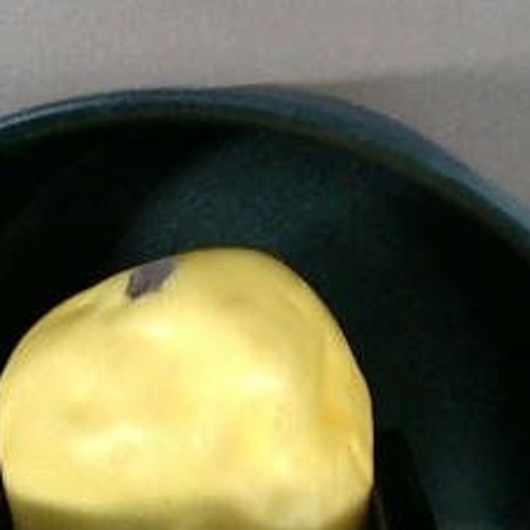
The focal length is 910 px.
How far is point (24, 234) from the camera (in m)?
0.215
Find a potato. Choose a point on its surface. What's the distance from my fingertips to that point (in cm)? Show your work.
Where the fingertips would meet: at (200, 472), depth: about 16.4 cm
Potato: at (180, 479), depth: about 12.4 cm
Forward = object depth - fingertip depth = 12.4 - 16.4 = -4.0 cm
Right of the fingertips: about 0.0 cm
Down from the fingertips: about -1.4 cm
Total distance = sqrt(forward^2 + right^2 + down^2) = sqrt((-4.0)^2 + 0.0^2 + (-1.4)^2) = 4.2 cm
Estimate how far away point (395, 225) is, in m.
0.212
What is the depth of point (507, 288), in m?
0.206
